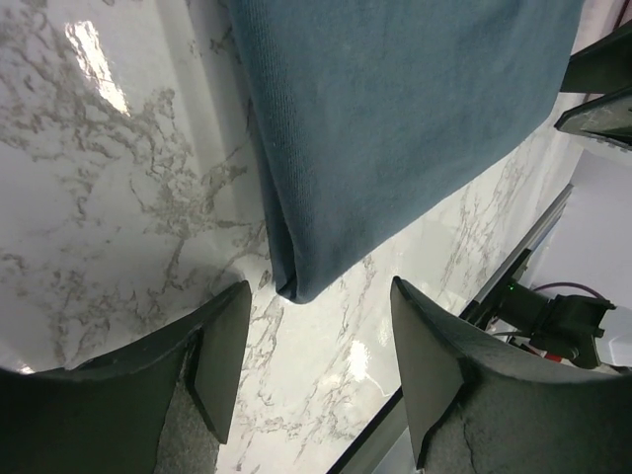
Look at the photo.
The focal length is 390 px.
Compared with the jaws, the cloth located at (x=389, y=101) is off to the right.
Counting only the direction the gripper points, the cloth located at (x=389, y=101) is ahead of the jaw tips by 4.3 centimetres.
